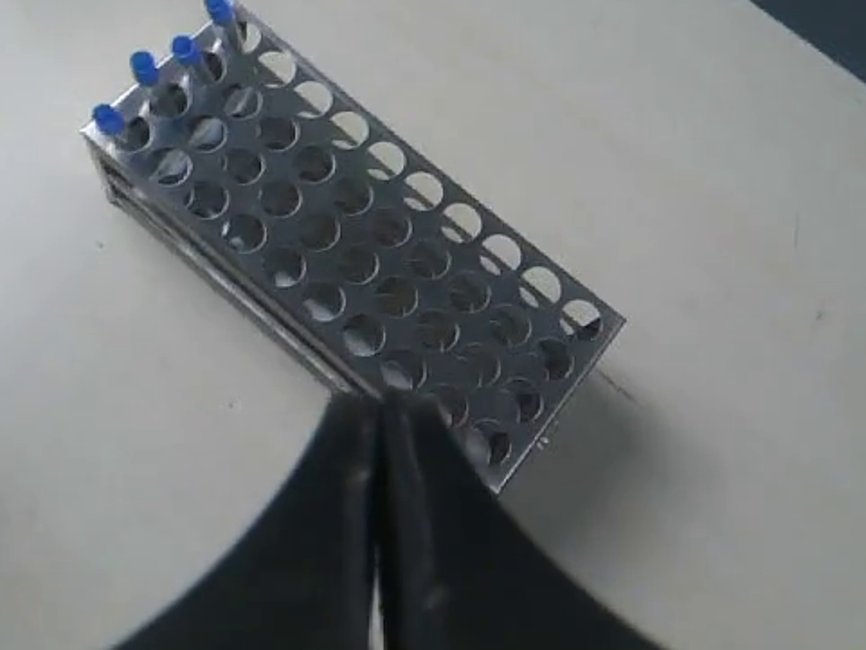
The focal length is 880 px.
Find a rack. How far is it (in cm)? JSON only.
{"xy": [355, 238], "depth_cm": 44.6}
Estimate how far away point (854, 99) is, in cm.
63.1
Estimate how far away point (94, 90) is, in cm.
54.7
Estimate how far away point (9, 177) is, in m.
0.519
